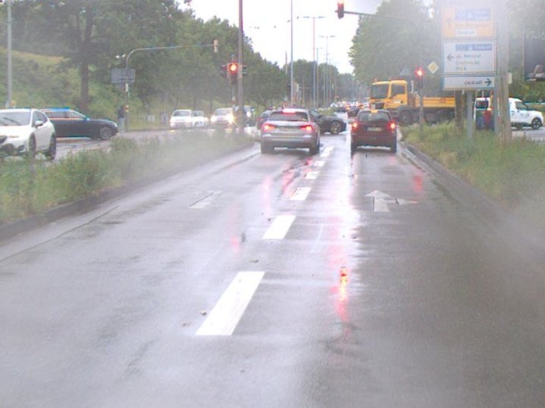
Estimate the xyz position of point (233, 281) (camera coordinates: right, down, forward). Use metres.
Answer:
(-0.34, 0.65, 11.02)

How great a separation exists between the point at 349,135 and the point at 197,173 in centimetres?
1731

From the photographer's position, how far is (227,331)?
8635 millimetres

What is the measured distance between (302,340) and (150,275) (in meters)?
3.52

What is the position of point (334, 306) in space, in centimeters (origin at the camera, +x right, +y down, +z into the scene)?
(50, 78, 981)

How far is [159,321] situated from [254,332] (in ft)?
2.76

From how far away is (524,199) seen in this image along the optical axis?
16.2 metres

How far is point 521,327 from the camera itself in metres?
43.7

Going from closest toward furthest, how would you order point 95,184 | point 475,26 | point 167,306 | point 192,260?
1. point 167,306
2. point 192,260
3. point 95,184
4. point 475,26

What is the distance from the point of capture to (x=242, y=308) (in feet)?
31.7

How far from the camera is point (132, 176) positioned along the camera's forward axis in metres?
22.5

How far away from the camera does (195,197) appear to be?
20.9 m

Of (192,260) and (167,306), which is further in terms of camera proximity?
(192,260)

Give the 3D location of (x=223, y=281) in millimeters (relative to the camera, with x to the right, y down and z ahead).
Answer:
(-421, 653, 11025)

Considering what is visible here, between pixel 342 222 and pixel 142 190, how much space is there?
22.7 metres

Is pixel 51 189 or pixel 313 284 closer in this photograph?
pixel 313 284

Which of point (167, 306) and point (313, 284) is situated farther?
point (313, 284)

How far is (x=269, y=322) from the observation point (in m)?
9.02

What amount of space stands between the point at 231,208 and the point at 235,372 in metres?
11.0

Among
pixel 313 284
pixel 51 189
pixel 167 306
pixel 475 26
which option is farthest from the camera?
pixel 475 26

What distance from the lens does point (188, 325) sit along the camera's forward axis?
29.4 ft

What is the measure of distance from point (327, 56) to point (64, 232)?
29.8 m

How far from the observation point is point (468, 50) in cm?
4395
